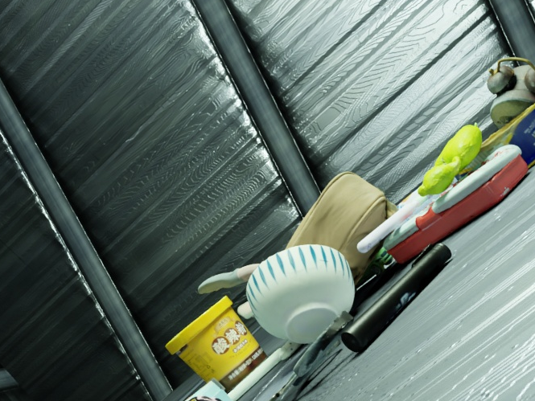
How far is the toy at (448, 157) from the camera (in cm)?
78.2
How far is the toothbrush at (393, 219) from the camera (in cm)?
84.6
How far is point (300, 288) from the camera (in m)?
0.754
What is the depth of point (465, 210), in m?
0.784
